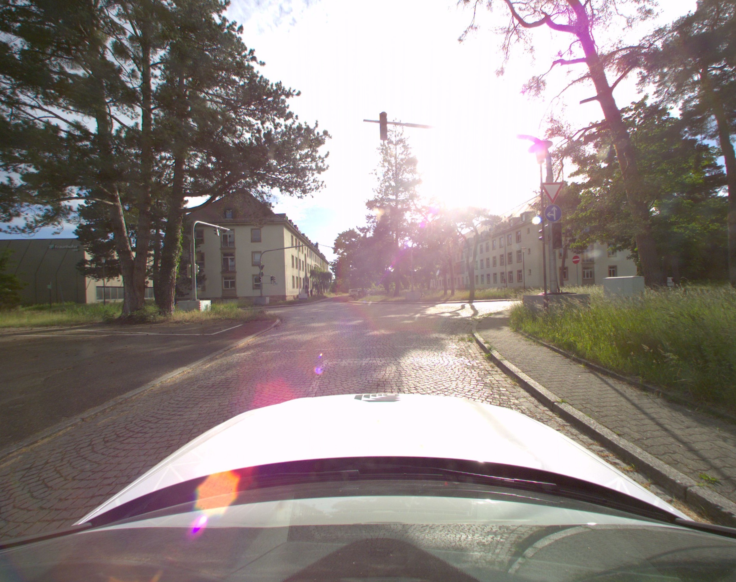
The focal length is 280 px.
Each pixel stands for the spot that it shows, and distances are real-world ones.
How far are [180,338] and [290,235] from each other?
38386mm

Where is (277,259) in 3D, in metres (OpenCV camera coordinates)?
(-14.43, -4.37, 41.50)

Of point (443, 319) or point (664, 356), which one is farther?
point (443, 319)

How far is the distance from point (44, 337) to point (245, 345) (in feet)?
24.8

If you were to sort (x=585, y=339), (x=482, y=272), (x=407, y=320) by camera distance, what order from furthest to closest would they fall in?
(x=482, y=272), (x=407, y=320), (x=585, y=339)

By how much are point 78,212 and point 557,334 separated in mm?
16256

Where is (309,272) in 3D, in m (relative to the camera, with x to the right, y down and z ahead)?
(-14.45, -3.76, 62.43)

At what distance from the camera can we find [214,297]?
40.9 m

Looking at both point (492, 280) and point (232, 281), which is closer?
point (232, 281)

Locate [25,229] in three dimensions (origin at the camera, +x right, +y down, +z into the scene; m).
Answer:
(-18.07, -3.09, 14.32)

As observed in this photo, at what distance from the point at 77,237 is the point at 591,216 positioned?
51.5 metres

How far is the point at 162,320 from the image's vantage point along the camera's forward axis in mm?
13625

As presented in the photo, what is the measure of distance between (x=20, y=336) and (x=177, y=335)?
209 inches

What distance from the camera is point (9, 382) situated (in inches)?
193

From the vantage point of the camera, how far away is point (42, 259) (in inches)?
1557

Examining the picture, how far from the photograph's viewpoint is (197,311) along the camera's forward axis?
17040 mm

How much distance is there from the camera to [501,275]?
55.9m

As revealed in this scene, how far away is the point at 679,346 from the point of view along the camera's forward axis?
3930 millimetres

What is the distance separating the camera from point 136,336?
385 inches

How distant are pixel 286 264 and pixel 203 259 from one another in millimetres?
11874

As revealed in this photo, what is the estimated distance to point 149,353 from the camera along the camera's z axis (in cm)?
714

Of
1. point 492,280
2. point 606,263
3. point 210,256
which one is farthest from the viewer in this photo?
point 492,280

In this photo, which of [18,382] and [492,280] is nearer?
[18,382]
